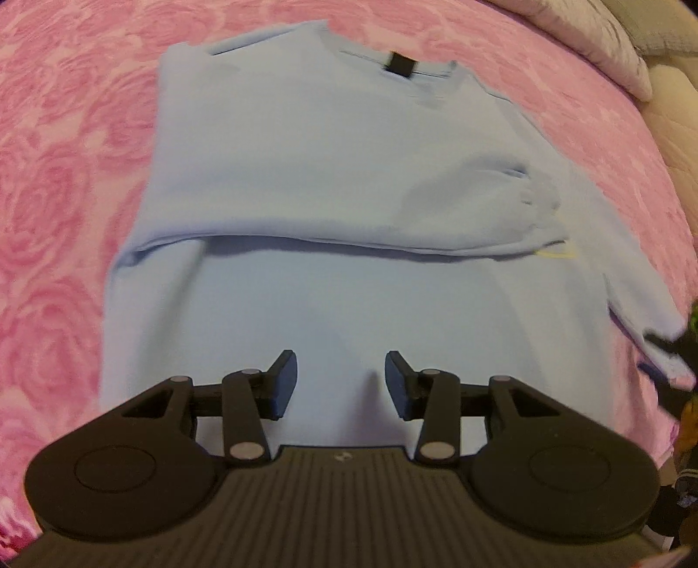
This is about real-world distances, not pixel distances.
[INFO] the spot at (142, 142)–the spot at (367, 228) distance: 18.3 centimeters
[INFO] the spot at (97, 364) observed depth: 14.5 centimeters
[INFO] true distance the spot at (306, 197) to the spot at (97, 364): 17.0 centimeters
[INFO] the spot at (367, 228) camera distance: 21.0 centimeters
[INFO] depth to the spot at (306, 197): 20.7 centimeters
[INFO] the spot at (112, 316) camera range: 14.8 centimeters
